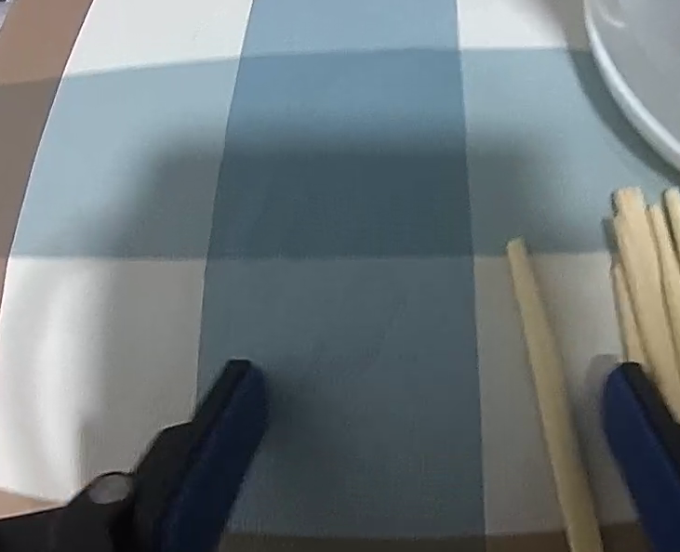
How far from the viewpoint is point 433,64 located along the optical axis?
0.147m

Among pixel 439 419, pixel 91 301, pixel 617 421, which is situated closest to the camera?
pixel 617 421

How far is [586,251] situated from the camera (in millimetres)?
125

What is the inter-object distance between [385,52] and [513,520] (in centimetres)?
12.4

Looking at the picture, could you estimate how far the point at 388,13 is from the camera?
0.155 meters

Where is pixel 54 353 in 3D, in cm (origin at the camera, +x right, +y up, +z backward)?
(-7.5, -2.1, -13.5)

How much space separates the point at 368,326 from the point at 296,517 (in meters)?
0.045

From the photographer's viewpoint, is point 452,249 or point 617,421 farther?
point 452,249

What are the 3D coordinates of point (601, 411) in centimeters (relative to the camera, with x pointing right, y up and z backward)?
(5.4, -2.9, -10.9)

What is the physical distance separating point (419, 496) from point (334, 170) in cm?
7.9

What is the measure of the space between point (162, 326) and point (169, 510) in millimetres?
62

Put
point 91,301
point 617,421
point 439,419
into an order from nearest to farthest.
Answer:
point 617,421, point 439,419, point 91,301

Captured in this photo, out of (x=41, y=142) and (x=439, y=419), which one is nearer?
(x=439, y=419)

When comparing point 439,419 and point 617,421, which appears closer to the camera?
point 617,421

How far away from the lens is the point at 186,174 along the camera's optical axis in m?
0.146

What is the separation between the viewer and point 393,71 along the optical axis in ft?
0.487

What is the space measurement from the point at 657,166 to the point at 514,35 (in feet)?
0.182

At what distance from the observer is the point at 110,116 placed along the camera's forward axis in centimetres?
15.7

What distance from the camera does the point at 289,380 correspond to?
0.412ft

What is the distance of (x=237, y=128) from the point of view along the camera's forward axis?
5.85 inches

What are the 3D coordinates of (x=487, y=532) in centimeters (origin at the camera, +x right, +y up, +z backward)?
(2.9, -5.4, -10.9)

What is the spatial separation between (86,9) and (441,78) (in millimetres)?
131

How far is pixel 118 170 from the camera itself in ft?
0.492
